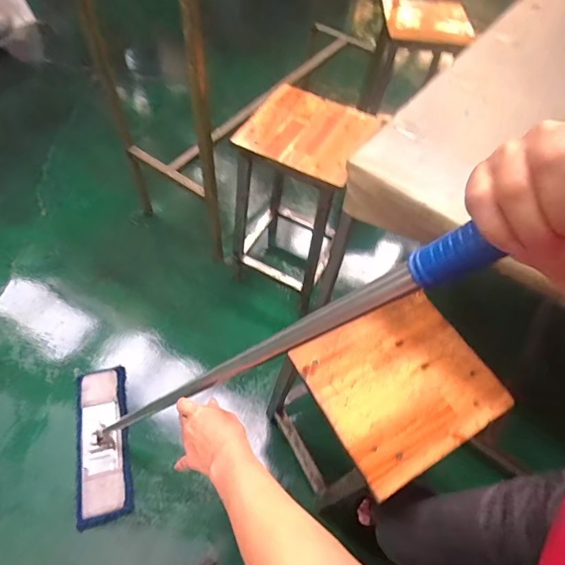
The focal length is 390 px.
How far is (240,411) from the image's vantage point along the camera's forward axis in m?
1.257

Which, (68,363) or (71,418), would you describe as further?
(68,363)

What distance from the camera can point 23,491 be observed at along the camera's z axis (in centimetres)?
103.0

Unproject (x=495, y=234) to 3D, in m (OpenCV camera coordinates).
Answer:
(0.106, -0.024, 0.195)

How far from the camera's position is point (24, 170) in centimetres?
154.1

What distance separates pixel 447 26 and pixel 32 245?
5.629ft

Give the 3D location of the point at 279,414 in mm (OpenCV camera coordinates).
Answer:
(-9, 368, 1088)

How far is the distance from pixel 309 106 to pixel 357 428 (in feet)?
2.694

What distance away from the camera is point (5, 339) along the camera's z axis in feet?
4.201

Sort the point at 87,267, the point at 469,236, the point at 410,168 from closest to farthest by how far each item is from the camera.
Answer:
1. the point at 469,236
2. the point at 410,168
3. the point at 87,267

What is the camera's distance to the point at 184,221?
1.608 meters

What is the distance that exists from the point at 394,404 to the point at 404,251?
0.965m

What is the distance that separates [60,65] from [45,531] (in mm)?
1980

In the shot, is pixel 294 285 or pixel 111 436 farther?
pixel 294 285

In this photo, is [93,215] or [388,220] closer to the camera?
[388,220]

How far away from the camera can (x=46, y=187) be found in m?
1.561

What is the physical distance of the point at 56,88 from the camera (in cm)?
186.7

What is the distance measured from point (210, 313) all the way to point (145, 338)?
237 millimetres

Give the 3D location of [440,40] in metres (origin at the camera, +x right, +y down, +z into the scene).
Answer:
(0.512, -0.787, 1.264)

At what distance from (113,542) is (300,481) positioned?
52.7 centimetres

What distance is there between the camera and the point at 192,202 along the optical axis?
155.4cm

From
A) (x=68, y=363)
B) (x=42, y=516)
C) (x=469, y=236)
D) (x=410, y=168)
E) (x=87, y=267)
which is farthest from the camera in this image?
(x=87, y=267)

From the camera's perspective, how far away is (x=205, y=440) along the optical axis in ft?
1.423
